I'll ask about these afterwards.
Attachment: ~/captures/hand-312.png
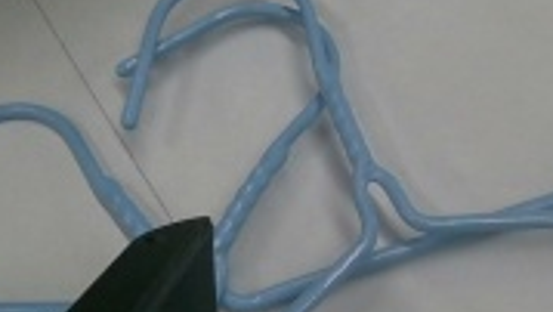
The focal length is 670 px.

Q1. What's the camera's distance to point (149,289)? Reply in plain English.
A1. Point (149,289) sits 3.1 in from the camera.

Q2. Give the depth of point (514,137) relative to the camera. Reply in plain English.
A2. The camera is separated from point (514,137) by 7.2 in.

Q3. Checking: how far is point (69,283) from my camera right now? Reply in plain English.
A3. The estimated depth of point (69,283) from the camera is 7.0 in.

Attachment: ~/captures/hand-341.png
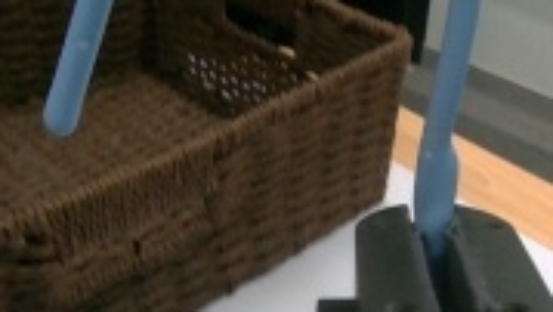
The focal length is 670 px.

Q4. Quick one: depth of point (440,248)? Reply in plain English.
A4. The camera sees point (440,248) at a depth of 4.4 in.

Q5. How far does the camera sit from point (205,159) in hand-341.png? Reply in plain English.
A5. Looking through the camera, point (205,159) in hand-341.png is about 12.5 in away.

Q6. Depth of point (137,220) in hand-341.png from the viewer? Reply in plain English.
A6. The camera sees point (137,220) in hand-341.png at a depth of 11.9 in.

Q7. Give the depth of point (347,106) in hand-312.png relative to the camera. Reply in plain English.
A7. The photo places point (347,106) in hand-312.png at a depth of 7.6 in.

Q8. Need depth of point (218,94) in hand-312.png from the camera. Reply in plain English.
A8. Measured from the camera, point (218,94) in hand-312.png is 8.0 in away.

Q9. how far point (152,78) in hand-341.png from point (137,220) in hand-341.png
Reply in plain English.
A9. As the crow flies, point (152,78) in hand-341.png to point (137,220) in hand-341.png is 11.6 in.

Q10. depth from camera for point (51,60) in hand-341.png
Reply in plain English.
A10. As far as I can tell, point (51,60) in hand-341.png is 21.2 in from the camera.

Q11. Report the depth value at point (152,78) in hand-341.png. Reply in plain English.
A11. From where the picture was taken, point (152,78) in hand-341.png is about 22.9 in away.

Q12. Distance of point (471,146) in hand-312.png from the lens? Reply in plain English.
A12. Point (471,146) in hand-312.png appears at a camera distance of 7.2 in.

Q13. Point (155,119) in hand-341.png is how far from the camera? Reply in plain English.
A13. As far as I can tell, point (155,119) in hand-341.png is 20.9 in from the camera.

